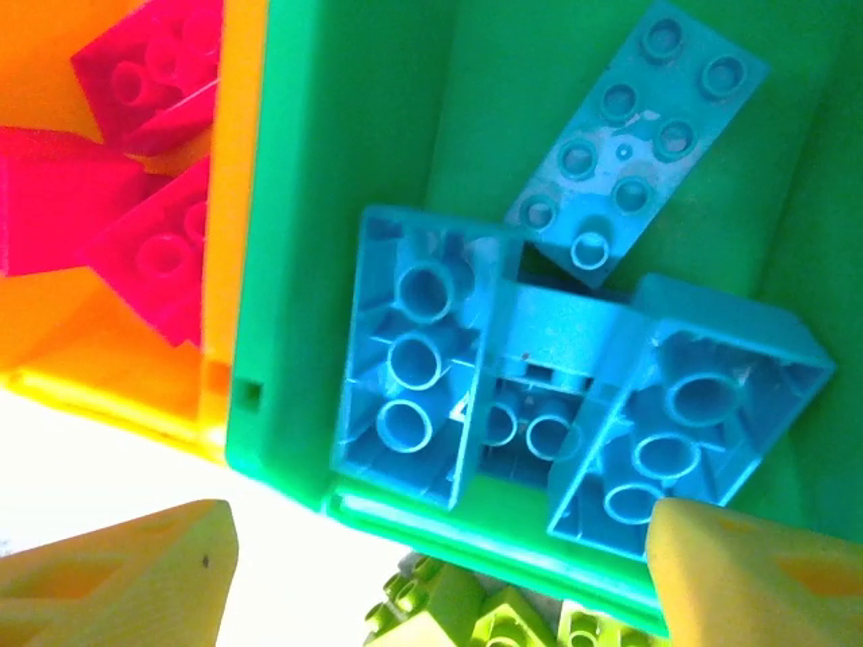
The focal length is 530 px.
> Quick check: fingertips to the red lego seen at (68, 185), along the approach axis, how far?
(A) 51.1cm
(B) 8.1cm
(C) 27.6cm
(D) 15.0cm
(B) 8.1cm
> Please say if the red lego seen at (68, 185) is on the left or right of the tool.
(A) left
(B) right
(A) left
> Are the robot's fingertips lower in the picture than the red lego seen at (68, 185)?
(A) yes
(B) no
(A) yes
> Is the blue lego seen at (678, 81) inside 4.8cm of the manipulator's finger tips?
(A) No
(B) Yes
(A) No
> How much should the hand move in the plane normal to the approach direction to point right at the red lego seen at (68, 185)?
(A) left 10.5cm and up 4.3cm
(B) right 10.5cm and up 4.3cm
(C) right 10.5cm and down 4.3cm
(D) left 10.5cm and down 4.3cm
(A) left 10.5cm and up 4.3cm
